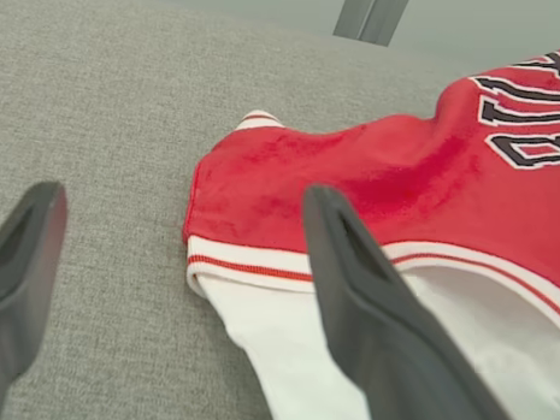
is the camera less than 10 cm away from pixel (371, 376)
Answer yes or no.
yes
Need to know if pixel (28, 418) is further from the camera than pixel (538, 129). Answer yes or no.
no
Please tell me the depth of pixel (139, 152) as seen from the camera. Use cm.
26.3
